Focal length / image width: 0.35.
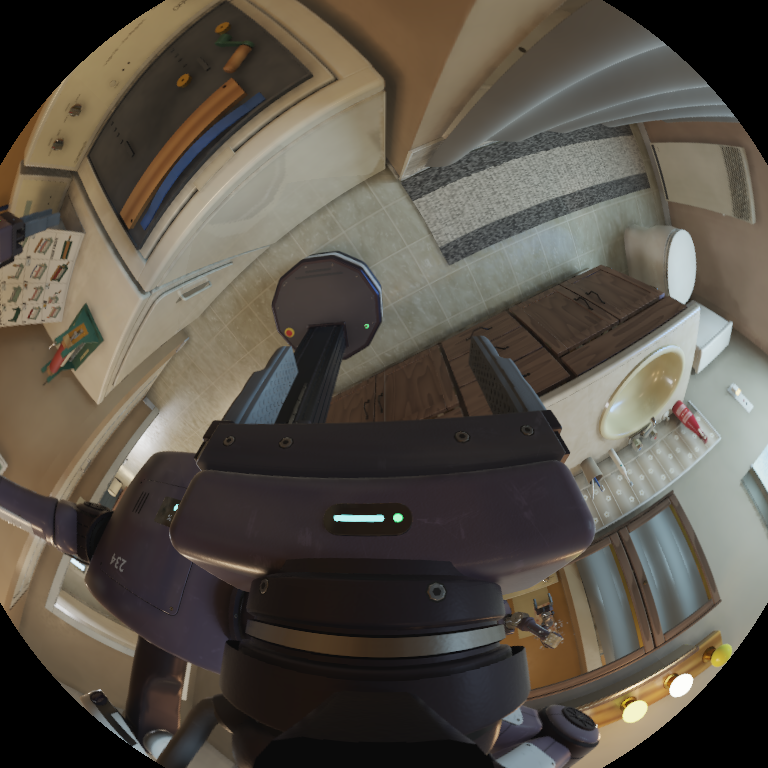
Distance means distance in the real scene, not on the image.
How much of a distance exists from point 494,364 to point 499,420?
5.9 centimetres

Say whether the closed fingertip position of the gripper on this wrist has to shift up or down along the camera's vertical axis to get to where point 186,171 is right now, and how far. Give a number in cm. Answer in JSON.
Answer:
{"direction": "up", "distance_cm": 37.9}

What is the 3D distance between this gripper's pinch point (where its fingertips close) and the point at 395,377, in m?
1.156

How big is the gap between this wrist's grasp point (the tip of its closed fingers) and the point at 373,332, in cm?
106.5

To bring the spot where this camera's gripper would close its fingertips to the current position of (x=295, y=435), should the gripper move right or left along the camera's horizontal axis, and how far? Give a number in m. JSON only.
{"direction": "left", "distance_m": 0.025}

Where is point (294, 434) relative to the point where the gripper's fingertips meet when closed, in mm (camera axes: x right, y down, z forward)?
(-25, 34, -87)

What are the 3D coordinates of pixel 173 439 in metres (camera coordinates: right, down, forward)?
(-2.154, 0.568, 2.088)

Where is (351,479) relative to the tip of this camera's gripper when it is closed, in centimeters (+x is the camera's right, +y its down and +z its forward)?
(-0.6, 4.2, -10.0)

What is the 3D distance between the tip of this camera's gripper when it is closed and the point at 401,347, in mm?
1390

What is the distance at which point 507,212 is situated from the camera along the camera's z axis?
1061mm

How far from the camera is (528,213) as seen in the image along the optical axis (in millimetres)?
1048

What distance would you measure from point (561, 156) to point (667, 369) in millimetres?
1200

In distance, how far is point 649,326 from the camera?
60.2 cm

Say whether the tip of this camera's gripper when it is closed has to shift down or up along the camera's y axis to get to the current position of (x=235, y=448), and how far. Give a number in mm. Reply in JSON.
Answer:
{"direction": "down", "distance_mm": 38}

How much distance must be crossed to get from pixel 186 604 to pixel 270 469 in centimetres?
26.0

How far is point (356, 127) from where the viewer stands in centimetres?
38.3

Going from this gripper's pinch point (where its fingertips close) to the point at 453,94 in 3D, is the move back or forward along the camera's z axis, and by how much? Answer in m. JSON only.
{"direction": "forward", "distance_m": 0.074}

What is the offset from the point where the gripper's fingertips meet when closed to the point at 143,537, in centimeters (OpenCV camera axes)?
(-28.1, 19.9, 2.0)

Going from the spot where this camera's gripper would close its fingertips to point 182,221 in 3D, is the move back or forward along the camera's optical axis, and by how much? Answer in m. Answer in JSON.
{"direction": "forward", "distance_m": 0.186}

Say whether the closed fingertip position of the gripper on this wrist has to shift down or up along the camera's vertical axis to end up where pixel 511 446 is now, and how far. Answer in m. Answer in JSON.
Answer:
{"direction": "down", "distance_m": 0.036}
